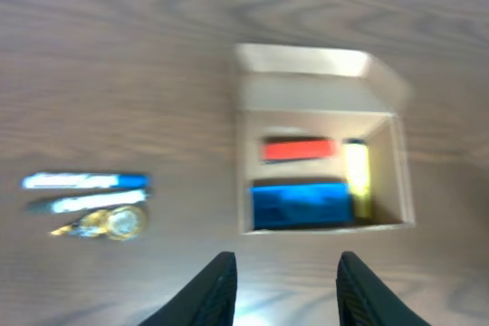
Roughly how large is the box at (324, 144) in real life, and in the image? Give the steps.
Real size ≈ 27.3 cm
Opposite edges: (323, 48), (326, 231)
Apparent size = sqrt((326 - 323)^2 + (231 - 48)^2) = 183 px
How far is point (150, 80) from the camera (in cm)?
42.7
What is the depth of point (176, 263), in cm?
37.5
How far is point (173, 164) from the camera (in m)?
0.404
